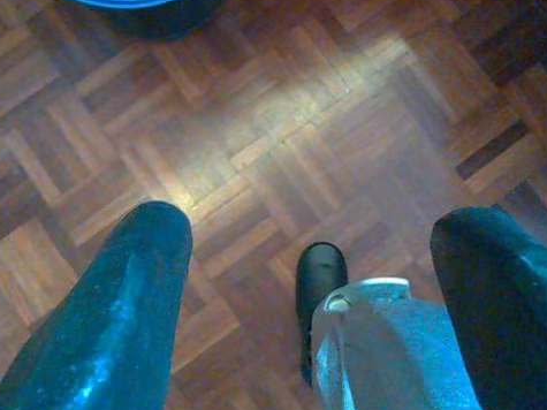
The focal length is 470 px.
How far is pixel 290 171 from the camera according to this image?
0.66m

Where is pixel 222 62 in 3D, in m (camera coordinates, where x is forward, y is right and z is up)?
(0.672, -0.075, 0.206)

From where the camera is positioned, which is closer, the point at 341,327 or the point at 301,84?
the point at 341,327

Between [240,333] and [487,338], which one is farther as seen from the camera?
[240,333]

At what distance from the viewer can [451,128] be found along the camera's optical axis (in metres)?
0.66

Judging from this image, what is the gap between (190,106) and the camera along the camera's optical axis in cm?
66.8

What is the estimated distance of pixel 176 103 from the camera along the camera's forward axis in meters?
0.67

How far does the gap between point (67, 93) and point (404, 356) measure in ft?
2.12

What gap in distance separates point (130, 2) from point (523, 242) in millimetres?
509

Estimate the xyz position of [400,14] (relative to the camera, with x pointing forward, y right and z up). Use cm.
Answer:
(67.3, 18.5, 27.9)

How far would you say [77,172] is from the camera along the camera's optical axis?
66.4 centimetres

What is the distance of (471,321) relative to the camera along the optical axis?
0.280 feet

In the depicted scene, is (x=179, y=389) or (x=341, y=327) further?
(x=179, y=389)

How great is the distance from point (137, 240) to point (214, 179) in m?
0.58

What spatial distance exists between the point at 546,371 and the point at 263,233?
58.6 centimetres

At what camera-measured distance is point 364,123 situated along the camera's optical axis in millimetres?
660

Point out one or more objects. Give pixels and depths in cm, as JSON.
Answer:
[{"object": "wooden floor", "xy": [288, 78], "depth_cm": 66.7}]

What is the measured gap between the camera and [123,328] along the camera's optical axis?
0.199 feet
